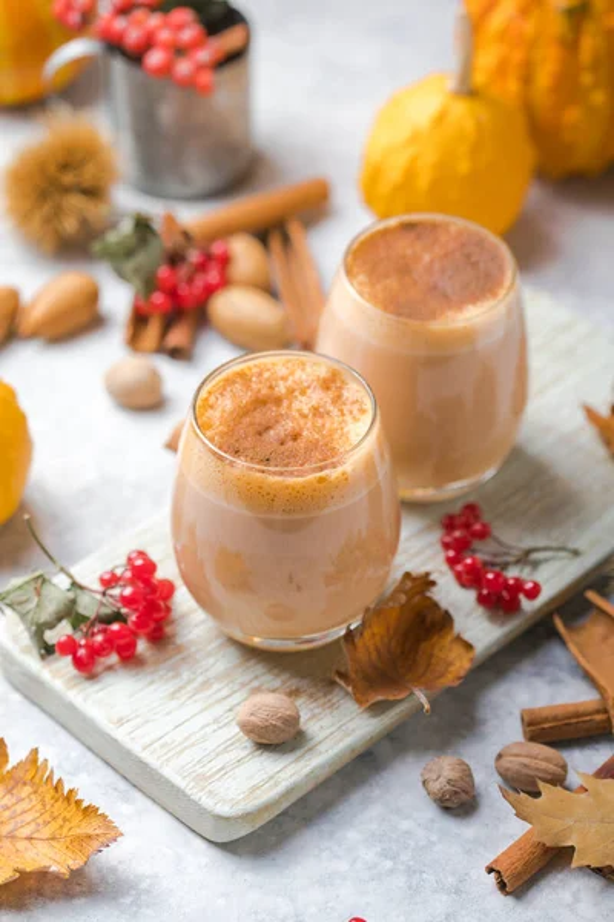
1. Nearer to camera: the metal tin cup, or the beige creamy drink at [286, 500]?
the beige creamy drink
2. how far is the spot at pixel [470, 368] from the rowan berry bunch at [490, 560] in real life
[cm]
8.1 centimeters
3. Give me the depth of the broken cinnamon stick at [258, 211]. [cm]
101.0 centimeters
